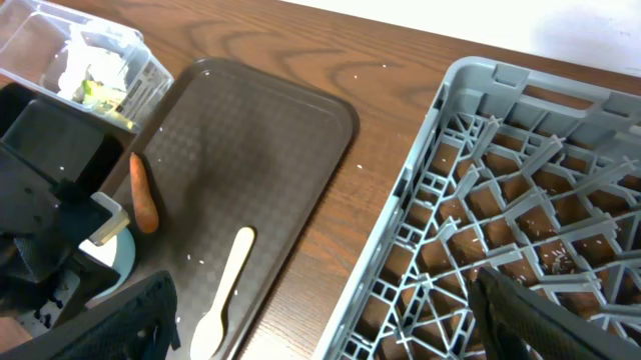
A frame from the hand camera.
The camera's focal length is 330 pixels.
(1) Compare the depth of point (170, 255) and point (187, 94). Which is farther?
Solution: point (187, 94)
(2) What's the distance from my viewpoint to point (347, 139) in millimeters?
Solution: 424mm
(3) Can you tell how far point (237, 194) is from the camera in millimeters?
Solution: 433mm
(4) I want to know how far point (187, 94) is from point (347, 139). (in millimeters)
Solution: 270mm
